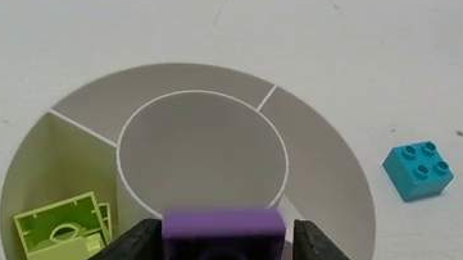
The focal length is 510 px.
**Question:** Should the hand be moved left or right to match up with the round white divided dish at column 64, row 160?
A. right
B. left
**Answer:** B.

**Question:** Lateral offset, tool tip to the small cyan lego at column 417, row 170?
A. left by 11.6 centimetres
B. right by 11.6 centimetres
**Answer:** B.

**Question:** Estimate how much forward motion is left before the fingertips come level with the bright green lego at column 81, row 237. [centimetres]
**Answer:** 1.2 centimetres

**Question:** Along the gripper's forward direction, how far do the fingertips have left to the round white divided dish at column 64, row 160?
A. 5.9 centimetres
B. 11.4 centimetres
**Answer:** A.

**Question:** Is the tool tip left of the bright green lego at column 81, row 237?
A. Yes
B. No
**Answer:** B.

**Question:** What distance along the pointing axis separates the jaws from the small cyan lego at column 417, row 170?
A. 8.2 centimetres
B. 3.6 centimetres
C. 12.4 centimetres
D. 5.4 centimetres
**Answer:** C.

